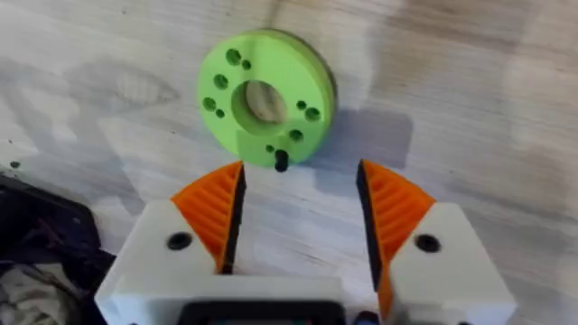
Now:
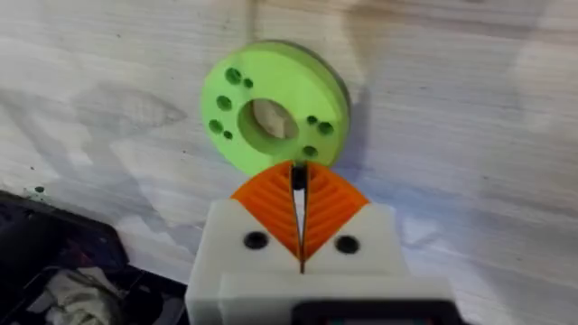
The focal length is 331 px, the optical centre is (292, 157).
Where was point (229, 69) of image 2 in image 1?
[230, 50]
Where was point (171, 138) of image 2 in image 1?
[161, 118]
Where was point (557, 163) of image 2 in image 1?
[513, 161]
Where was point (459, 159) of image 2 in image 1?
[429, 152]
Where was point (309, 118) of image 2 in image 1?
[298, 103]
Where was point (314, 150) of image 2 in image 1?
[300, 135]
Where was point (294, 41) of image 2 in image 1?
[291, 31]
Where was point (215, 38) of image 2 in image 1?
[217, 23]
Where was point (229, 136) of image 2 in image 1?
[222, 115]
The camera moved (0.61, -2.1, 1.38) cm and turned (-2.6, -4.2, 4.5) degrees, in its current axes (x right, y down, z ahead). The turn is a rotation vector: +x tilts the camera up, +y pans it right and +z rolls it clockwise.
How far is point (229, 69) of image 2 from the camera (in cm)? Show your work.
In image 1: (230, 50)
Lens distortion: small
Corrected for the turn = (230, 50) rotated by (2.6, 4.2, -4.5) degrees = (245, 39)
Shift in y = 39 − 69 = -30 px
Pixels from centre = 39 − 157 = -118 px
Depth = (focal length × move down − pixels from centre × move ahead) / shift = (331 × (-2.1) − (-118) × 1.38) / (-30) = (-695.1 − (-162.84)) / (-30) = -532.26 / (-30) = 17.7 cm
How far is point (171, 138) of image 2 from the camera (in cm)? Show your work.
In image 1: (161, 118)
Lens distortion: small
Corrected for the turn = (161, 118) rotated by (2.6, 4.2, -4.5) degrees = (185, 113)
Shift in y = 113 − 138 = -25 px
Pixels from centre = 113 − 157 = -44 px
Depth = (focal length × move down − pixels from centre × move ahead) / shift = (331 × (-2.1) − (-44) × 1.38) / (-25) = (-695.1 − (-60.72)) / (-25) = -634.38 / (-25) = 25.4 cm
